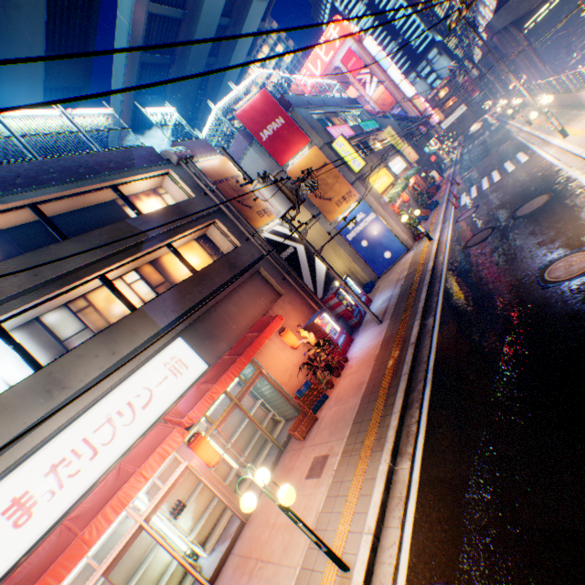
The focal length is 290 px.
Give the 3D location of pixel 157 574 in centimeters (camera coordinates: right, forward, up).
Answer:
(-368, 798, -769)

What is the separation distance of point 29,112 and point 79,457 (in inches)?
464

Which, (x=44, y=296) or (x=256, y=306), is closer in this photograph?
(x=44, y=296)

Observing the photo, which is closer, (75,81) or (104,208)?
(104,208)

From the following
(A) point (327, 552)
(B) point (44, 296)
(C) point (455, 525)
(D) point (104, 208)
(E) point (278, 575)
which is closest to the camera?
(C) point (455, 525)

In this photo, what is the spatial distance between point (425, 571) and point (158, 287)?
1077cm

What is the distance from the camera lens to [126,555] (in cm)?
781

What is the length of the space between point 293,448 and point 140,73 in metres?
30.5

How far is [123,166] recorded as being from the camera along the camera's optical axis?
38.6ft

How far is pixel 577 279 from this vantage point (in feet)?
22.0

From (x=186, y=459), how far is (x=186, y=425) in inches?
49.8

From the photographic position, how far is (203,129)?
113 ft

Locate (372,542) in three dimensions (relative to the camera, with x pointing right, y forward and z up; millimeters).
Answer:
(1392, 5090, -4350)

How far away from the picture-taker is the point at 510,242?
10.4m

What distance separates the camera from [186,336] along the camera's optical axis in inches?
397

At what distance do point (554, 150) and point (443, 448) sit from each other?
55.1 ft

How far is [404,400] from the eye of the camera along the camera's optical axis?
298 inches

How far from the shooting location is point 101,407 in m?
7.70

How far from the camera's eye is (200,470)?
823 centimetres

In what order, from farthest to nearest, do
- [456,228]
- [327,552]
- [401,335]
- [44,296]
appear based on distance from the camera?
[456,228]
[401,335]
[44,296]
[327,552]

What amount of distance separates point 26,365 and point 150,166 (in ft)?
28.9

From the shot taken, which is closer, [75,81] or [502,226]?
[502,226]

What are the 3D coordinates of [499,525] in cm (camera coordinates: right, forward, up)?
(291, 411, -327)
